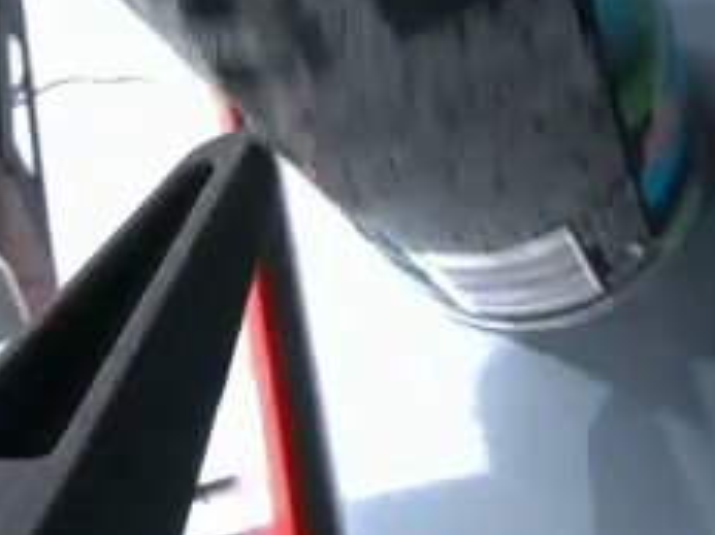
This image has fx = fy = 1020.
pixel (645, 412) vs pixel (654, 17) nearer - Pixel (654, 17).
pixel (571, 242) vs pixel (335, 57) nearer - Pixel (335, 57).
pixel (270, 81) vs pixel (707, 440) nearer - Pixel (270, 81).
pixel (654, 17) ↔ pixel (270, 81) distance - 2 in.
